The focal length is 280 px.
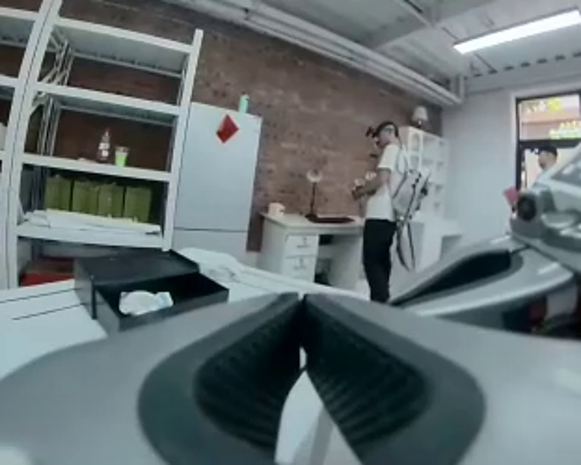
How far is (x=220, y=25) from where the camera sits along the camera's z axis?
7.097ft

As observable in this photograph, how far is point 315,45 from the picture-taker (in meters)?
2.46

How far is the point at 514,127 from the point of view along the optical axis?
127.39 inches

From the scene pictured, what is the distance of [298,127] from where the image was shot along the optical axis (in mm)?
2831

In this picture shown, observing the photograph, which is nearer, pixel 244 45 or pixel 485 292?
pixel 485 292

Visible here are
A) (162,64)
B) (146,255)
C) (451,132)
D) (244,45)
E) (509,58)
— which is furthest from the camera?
(451,132)

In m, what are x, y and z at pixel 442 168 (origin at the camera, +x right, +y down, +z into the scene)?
(2.255, -0.864, 3.784)

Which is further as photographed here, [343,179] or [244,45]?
[343,179]

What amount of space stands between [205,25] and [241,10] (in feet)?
1.29

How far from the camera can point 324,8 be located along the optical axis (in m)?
2.31

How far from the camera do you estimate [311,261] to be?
2528mm

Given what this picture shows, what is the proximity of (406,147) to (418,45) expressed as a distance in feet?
4.39

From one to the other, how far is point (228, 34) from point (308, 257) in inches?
88.94

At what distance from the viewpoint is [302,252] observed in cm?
246.3

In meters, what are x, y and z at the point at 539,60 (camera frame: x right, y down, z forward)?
(3.414, -2.084, 2.537)

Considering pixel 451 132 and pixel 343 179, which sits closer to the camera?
pixel 343 179

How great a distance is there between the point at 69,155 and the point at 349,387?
102.57 inches

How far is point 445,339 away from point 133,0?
2.99 m

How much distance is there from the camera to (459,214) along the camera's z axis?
4080mm

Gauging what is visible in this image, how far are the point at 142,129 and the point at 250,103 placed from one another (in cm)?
105.0

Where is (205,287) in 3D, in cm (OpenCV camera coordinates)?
(-19.9, 13.4, 67.1)

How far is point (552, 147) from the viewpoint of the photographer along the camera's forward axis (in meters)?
2.97

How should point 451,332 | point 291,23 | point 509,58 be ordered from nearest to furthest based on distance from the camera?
1. point 451,332
2. point 291,23
3. point 509,58
